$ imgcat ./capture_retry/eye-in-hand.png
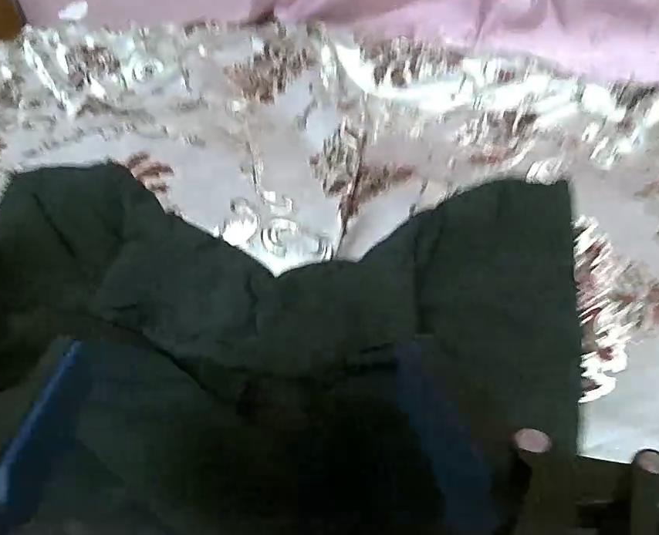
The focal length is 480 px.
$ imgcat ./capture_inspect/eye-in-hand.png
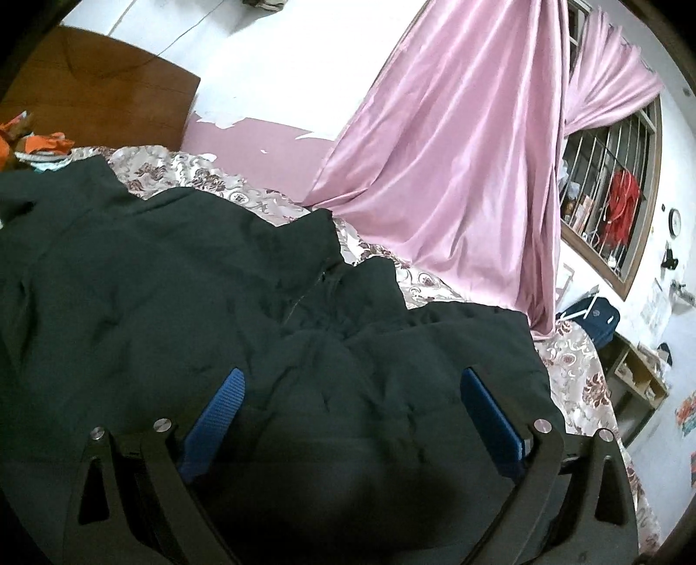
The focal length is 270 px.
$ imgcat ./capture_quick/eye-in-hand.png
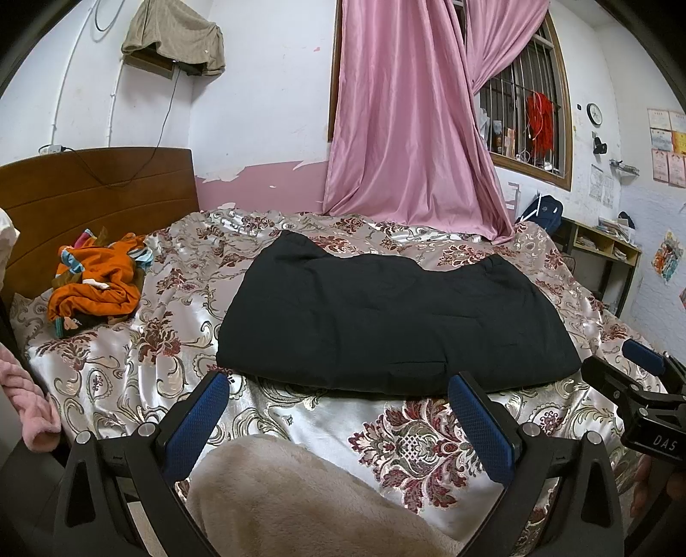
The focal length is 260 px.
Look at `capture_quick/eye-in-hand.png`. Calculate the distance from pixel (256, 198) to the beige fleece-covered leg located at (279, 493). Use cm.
The straight-line distance between pixel (256, 198) and the beige fleece-covered leg located at (279, 493) is 161.6 cm.
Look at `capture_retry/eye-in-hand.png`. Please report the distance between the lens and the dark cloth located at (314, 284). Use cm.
The range from the camera to the dark cloth located at (314, 284) is 35.5 cm.
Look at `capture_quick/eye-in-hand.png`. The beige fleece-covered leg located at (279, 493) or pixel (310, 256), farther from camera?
Out of the beige fleece-covered leg located at (279, 493) and pixel (310, 256), the one further from the camera is pixel (310, 256).
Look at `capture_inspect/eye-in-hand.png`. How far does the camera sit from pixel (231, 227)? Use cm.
Pixel (231, 227) appears at a camera distance of 27.0 cm.
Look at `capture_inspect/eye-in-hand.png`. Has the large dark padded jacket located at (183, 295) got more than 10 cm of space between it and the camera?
Yes.
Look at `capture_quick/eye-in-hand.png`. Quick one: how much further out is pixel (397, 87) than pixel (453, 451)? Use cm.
Pixel (397, 87) is farther from the camera than pixel (453, 451) by 80.2 cm.
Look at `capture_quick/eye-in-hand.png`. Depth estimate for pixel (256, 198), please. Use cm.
The estimated depth of pixel (256, 198) from the camera is 149.0 cm.
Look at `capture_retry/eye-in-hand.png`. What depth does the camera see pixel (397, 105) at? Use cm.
The depth of pixel (397, 105) is 69.1 cm.
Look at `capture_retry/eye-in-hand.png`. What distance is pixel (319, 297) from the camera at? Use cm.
The camera sees pixel (319, 297) at a depth of 34.4 cm.
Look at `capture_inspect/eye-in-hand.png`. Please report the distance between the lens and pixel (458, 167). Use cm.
The estimated depth of pixel (458, 167) from the camera is 91.6 cm.
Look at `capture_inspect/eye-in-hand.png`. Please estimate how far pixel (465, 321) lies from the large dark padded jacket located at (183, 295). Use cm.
The actual distance between pixel (465, 321) and the large dark padded jacket located at (183, 295) is close to 27.9 cm.
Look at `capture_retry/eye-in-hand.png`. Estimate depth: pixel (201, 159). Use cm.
The range from the camera to pixel (201, 159) is 49.2 cm.
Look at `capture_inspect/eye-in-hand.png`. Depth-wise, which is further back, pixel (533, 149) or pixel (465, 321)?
As for pixel (533, 149) and pixel (465, 321), the farther away is pixel (533, 149).
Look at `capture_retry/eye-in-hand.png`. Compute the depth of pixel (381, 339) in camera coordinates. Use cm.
Pixel (381, 339) is at a depth of 29.9 cm.
